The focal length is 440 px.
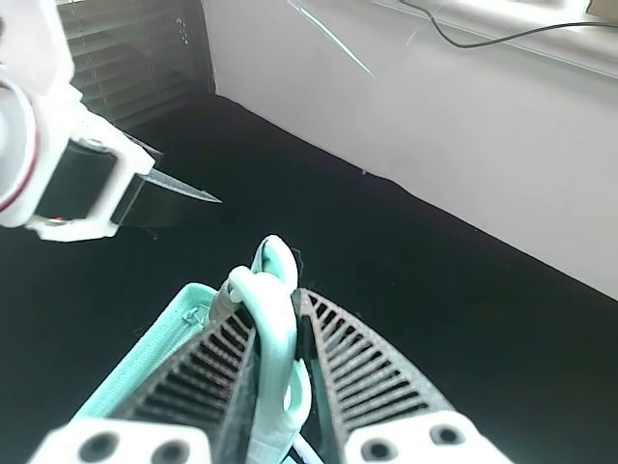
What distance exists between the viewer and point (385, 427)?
77mm

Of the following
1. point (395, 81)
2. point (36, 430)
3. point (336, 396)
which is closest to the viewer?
point (336, 396)

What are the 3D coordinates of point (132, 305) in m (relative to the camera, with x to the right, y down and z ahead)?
(-0.200, 0.094, 0.515)

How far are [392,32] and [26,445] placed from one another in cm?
57.8

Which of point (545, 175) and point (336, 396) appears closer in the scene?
point (336, 396)

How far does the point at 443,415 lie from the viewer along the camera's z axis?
8.0 cm

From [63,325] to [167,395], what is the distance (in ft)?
1.570

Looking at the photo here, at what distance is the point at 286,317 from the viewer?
11.9 centimetres

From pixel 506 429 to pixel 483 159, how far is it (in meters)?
0.309

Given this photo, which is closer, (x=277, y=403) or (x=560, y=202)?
(x=277, y=403)

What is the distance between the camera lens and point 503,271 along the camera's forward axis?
0.559 metres

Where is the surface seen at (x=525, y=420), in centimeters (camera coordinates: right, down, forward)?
(21.2, 18.7, 42.1)

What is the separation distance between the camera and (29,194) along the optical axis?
0.154 metres

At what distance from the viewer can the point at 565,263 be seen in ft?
1.808

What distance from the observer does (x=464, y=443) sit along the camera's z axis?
7.3cm

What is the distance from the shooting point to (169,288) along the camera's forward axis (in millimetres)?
534

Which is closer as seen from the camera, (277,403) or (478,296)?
(277,403)

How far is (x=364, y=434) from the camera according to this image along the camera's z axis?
7.6 cm

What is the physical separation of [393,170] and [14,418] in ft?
1.791

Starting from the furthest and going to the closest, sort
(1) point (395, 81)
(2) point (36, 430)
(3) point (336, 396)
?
(1) point (395, 81)
(2) point (36, 430)
(3) point (336, 396)

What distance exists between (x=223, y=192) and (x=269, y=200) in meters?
0.074

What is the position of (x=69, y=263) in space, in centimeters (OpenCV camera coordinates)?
(-29.9, 4.8, 56.1)

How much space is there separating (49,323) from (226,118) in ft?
1.545
